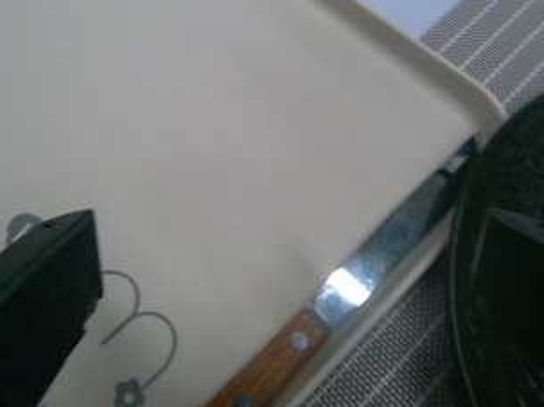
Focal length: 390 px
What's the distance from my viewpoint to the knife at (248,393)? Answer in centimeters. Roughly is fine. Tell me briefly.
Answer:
The knife at (248,393) is at a depth of 13 cm.
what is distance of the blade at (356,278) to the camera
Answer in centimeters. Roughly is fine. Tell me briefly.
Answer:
The blade at (356,278) lies at roughly 15 cm from the camera.
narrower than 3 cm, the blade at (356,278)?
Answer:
yes
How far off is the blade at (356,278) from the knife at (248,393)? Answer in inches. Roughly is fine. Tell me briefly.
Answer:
The knife at (248,393) and the blade at (356,278) are 2 in apart.
